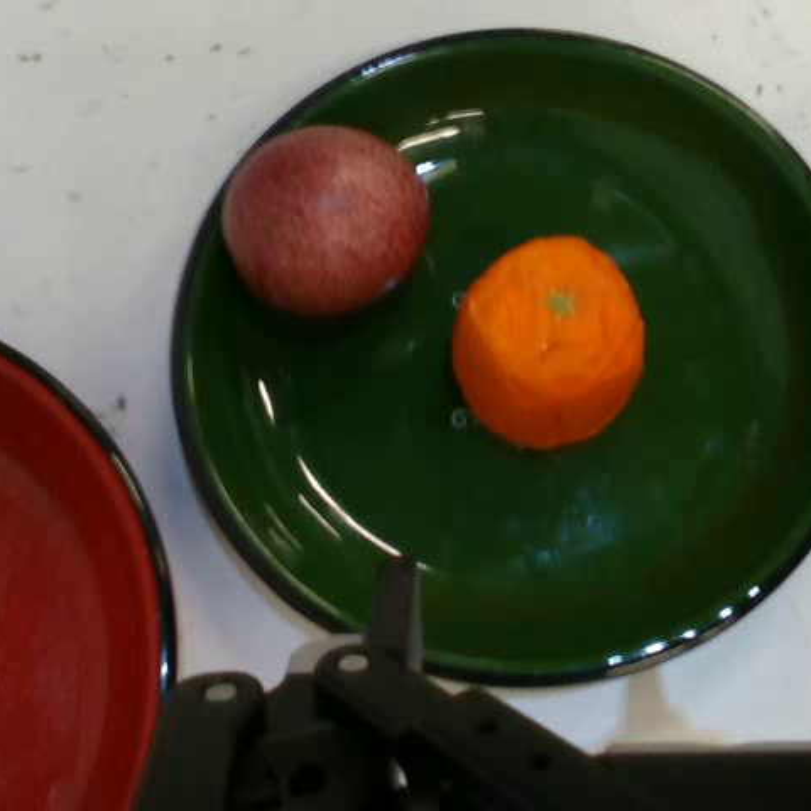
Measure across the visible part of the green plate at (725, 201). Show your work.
Physical span ~ 20.7 cm
Opposite edges: (426, 593), (649, 54)
Span in the image = sqrt((649 - 426)**2 + (593 - 54)**2) = 583 px
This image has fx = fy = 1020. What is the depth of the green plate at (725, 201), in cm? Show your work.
Depth = focal length * physical span / span in the image = 1020 * 20.7 / 583 = 36.2 cm
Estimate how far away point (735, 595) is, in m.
0.31
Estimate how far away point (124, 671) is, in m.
0.32
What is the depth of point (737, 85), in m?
0.40
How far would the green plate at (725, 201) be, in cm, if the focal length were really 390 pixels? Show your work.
Depth = focal length * physical span / span in the image = 390 * 20.7 / 583 = 13.8 cm
